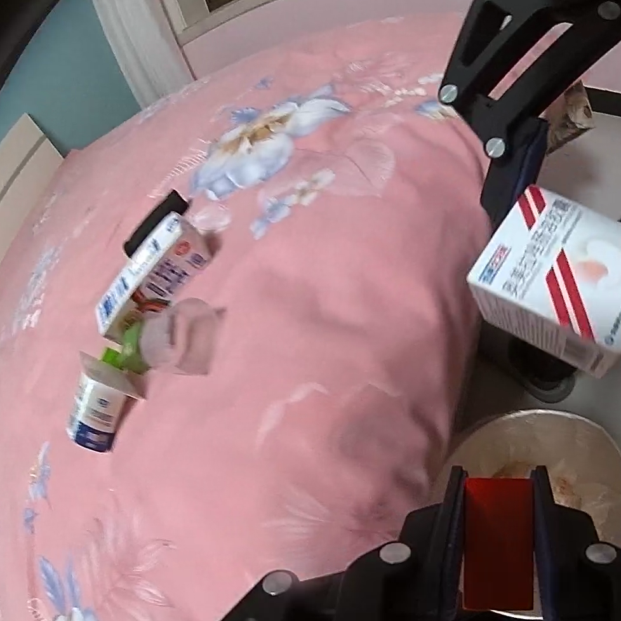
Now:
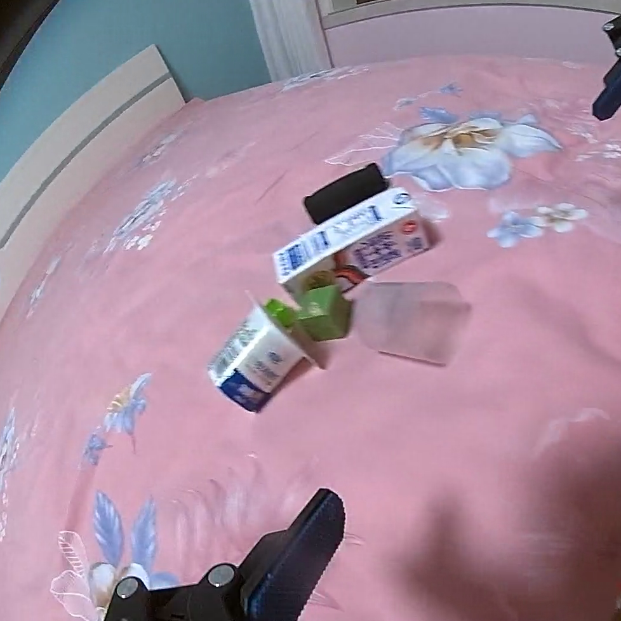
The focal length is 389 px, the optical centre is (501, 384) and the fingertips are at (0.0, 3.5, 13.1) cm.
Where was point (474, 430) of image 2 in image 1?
[219, 429]
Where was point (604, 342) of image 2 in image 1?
[334, 308]
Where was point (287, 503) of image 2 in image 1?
[134, 524]
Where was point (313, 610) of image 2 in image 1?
[162, 611]
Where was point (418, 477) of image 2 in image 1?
[192, 481]
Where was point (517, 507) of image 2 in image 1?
[250, 495]
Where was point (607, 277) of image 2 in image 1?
[343, 237]
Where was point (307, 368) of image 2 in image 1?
[134, 401]
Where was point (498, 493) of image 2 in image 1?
[235, 484]
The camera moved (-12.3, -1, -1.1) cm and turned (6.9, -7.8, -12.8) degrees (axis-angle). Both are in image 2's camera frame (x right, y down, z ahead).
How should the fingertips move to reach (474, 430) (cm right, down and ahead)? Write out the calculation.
In image 1: (219, 429)
Lens distortion: too large to triangulate
Depth ≈ 20.5 cm
Right of the camera = (x - centre x) * depth / focal length = (474 - 501) * 20.5 / 389 = -1.4 cm
Down from the camera = (y - centre y) * depth / focal length = (430 - 384) * 20.5 / 389 = 2.4 cm
From the fingertips = (right, down, depth) - fingertips = (-1.4, 2.4, 20.5) - (0.0, 3.5, 13.1) = (-1.4, -1.1, 7.4) cm
Would closing now pinch that exact spot? no
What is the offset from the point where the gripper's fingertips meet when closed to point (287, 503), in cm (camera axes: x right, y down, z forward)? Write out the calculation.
In image 1: (134, 524)
Lens distortion: too large to triangulate
Depth ≈ 20.3 cm
Right of the camera ≈ -13.1 cm
Down from the camera ≈ 7.2 cm
From the fingertips = (right, down, depth) - fingertips = (-13.1, 7.2, 20.3) - (0.0, 3.5, 13.1) = (-13.1, 3.7, 7.2) cm
Would closing now pinch that exact spot? no
